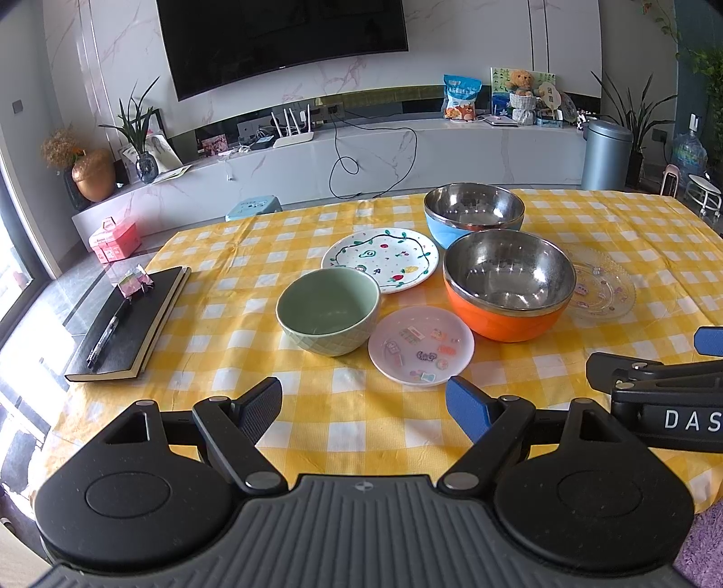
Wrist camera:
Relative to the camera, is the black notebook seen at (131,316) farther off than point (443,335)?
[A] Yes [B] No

A

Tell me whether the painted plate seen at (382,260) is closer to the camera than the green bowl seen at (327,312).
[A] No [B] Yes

A

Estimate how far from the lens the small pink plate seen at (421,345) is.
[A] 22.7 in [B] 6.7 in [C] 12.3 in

C

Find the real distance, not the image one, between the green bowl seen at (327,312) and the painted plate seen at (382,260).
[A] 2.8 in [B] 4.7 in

B

